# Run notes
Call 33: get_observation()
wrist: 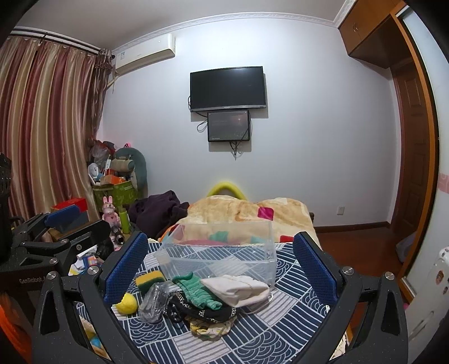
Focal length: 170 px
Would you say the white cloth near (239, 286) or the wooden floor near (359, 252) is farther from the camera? the wooden floor
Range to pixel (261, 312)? 23.8 cm
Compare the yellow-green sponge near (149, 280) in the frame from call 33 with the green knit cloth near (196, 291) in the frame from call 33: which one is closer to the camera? the green knit cloth
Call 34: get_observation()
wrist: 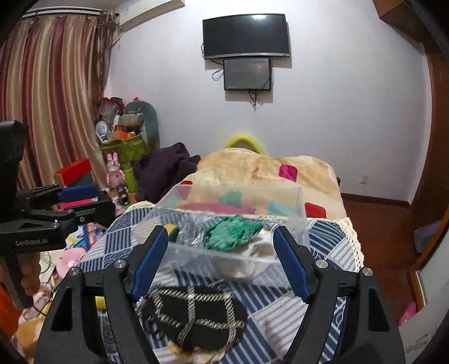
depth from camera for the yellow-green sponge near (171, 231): 27.9 cm
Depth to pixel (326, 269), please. 6.5 cm
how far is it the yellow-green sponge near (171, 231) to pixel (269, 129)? 134.6 cm
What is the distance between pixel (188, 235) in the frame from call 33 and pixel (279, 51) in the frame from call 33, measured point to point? 184.6 cm
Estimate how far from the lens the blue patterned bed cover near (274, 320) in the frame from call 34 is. 16.2 cm
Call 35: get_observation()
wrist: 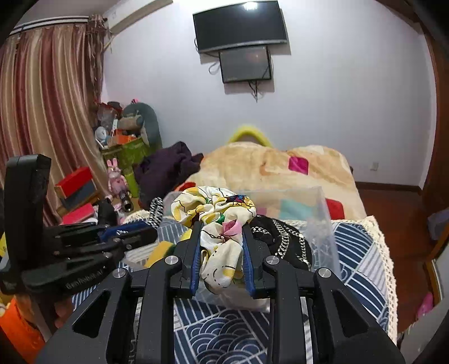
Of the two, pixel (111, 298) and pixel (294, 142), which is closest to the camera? pixel (111, 298)
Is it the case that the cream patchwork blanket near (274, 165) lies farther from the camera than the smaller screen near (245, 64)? no
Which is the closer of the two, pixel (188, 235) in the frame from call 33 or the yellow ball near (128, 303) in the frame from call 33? the yellow ball near (128, 303) in the frame from call 33
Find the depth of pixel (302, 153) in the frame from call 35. 65.9 cm
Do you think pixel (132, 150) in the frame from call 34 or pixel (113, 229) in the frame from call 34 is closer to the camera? pixel (113, 229) in the frame from call 34
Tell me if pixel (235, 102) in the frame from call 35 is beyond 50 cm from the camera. yes
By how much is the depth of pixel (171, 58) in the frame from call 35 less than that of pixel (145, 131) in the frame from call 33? 51.3 cm
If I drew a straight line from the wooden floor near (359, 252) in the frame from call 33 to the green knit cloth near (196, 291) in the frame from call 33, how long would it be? 170.5 cm
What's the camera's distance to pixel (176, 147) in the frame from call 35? 81.4 cm
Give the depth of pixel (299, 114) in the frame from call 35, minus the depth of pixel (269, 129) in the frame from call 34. -19.4 cm
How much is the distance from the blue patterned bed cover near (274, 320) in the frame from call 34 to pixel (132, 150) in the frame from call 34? 165.5 cm
